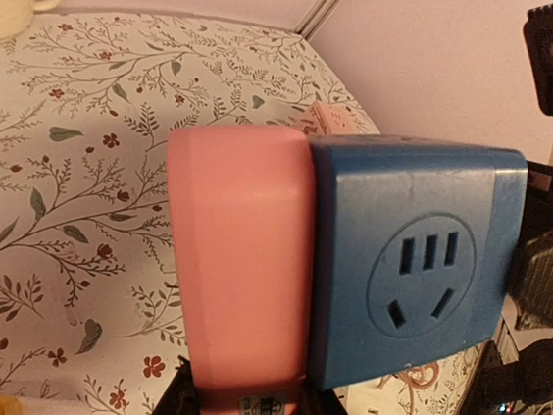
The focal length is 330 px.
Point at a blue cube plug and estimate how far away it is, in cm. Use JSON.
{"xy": [421, 215], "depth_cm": 6.2}
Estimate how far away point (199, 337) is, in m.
0.069
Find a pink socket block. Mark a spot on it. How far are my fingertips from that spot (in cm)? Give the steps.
Where the fingertips would meet: pixel (250, 379), depth ≈ 9.4 cm
Pink socket block: pixel (239, 181), depth ≈ 6.1 cm
Ahead = object depth − fingertip depth = 6.1 − 9.4 = -3.3 cm
Right of the fingertips ≈ -0.2 cm
Down from the fingertips ≈ -5.7 cm
Straight-line distance = √(ahead² + right² + down²) = √((-3.3)² + (-0.2)² + (-5.7)²) = 6.6 cm
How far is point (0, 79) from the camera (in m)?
0.252
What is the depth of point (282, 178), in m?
0.062
